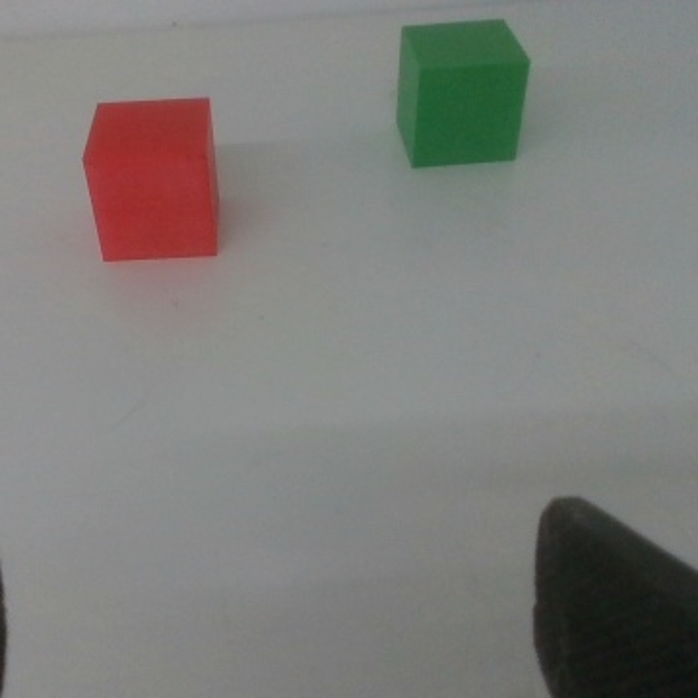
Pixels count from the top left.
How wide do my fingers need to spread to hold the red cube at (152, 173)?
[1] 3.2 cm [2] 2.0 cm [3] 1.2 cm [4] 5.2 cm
[4] 5.2 cm

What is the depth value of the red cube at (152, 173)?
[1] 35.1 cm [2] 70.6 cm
[1] 35.1 cm

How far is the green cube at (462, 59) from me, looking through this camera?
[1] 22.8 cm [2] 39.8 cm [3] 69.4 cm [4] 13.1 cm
[2] 39.8 cm

